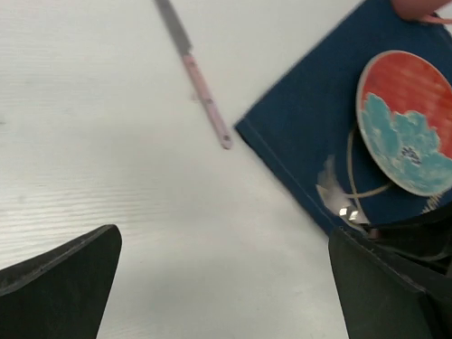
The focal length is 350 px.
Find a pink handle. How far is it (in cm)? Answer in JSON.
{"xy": [214, 115], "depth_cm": 39.9}
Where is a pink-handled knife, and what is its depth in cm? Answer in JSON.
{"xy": [172, 20], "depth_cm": 40.2}
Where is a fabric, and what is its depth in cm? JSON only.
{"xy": [302, 121], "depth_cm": 44.8}
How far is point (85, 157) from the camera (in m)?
0.340
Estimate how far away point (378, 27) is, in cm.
54.1
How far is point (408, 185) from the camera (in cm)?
48.2
